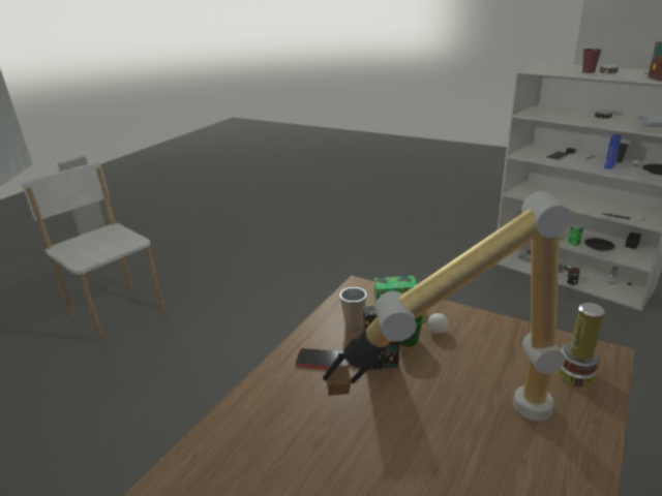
camera depth of the block seen at column 338, row 381 (metres): 1.1
depth of the spot at column 20, row 485 (metres): 2.0
front-most of the cup seen at column 353, row 308, the can seen at column 587, row 331: can
